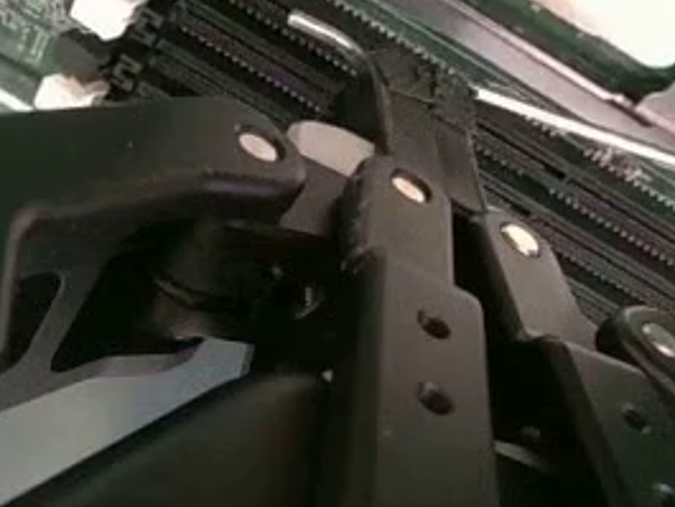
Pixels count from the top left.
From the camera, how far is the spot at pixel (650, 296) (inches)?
About 7.3 in.

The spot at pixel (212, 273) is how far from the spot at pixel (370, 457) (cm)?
Best guess: 4.0 cm.

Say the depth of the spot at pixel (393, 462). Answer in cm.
About 7.5 cm from the camera.

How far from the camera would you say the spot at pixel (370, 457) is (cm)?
It's about 7.4 cm away.

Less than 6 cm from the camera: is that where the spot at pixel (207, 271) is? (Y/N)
N

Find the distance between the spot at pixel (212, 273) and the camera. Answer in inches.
I'd say 4.3 in.

